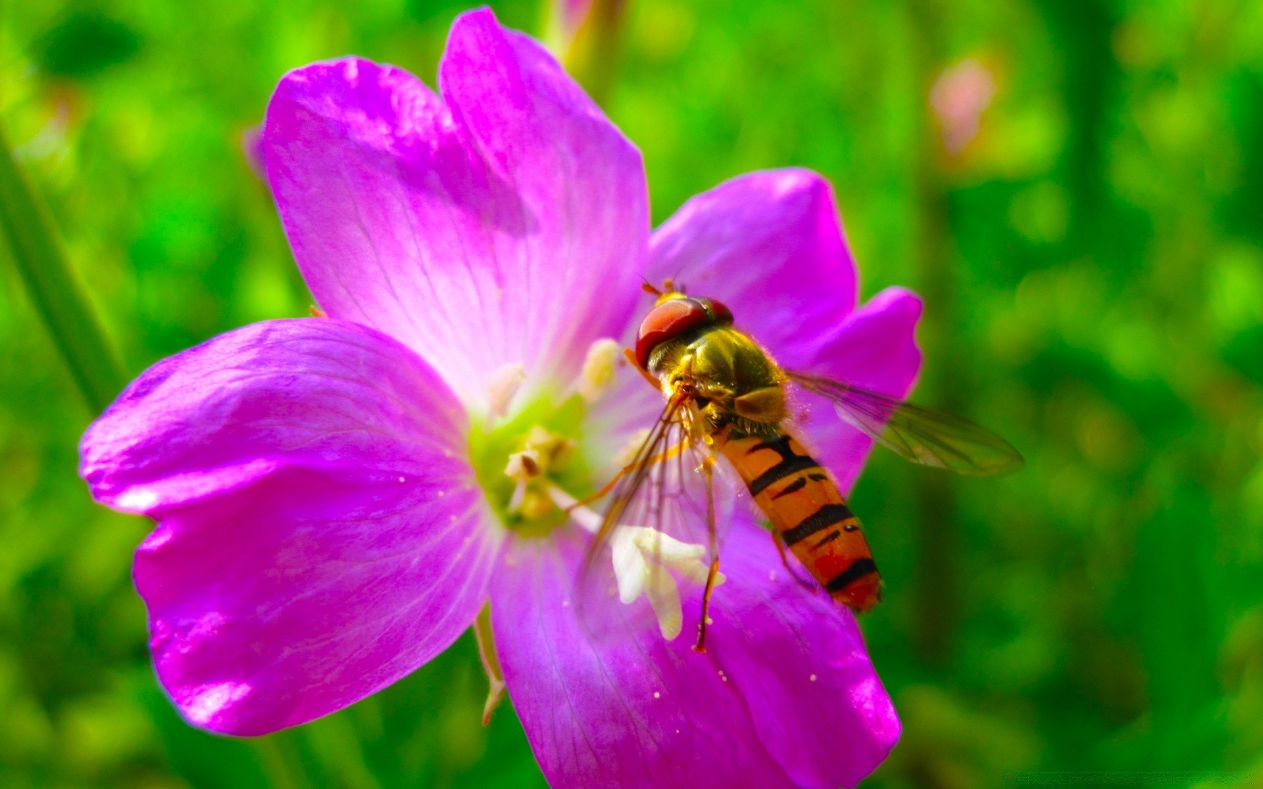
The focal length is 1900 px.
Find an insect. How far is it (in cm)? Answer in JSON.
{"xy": [766, 447], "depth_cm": 5.4}
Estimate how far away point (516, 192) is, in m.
0.05
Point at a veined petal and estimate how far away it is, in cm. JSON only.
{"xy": [293, 519], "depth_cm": 4.8}
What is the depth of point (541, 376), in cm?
5.8
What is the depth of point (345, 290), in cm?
5.1
